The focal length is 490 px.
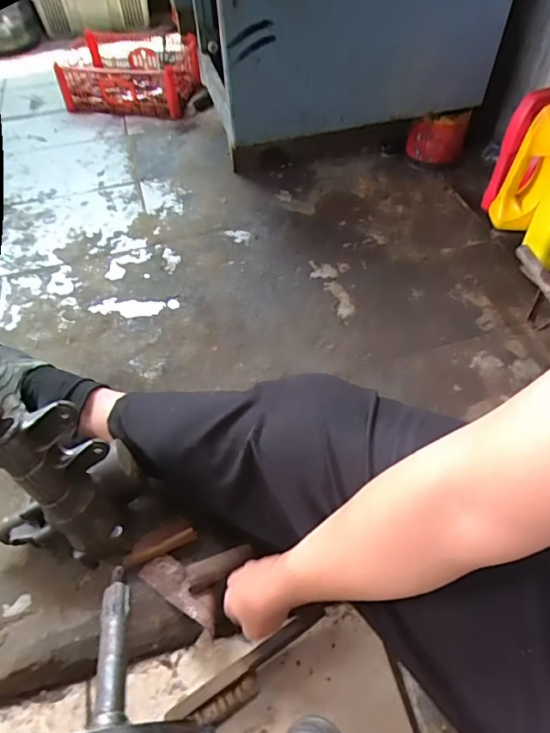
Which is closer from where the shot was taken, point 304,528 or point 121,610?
point 121,610

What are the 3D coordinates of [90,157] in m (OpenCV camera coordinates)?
(-0.515, -0.584, 1.361)

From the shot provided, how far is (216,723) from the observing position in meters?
0.604

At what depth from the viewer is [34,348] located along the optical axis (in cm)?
98.8

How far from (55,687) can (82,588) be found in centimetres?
12.0

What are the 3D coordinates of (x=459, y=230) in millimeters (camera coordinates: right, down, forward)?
(442, -326, 1169)

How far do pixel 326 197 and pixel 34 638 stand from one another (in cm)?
109.3

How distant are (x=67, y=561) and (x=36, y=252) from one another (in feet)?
2.427

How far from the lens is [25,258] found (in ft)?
3.709

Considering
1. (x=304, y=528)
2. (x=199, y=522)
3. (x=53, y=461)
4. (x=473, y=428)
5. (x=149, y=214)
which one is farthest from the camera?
(x=149, y=214)

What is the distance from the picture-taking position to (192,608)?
661 mm

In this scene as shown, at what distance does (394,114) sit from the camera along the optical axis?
1155mm

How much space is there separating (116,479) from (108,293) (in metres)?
0.518

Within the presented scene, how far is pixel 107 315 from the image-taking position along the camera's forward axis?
1.032 metres

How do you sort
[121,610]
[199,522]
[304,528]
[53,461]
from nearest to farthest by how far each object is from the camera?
[121,610], [304,528], [53,461], [199,522]

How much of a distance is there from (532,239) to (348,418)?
730 millimetres

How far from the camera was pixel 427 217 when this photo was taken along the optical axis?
119.2cm

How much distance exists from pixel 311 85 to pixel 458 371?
669 millimetres

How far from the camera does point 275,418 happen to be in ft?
1.888

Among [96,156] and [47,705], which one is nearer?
[47,705]

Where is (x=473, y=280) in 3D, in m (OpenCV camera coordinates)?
(0.438, -0.190, 1.074)

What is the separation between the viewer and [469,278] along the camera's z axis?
107.8 cm

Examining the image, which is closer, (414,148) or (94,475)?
(94,475)
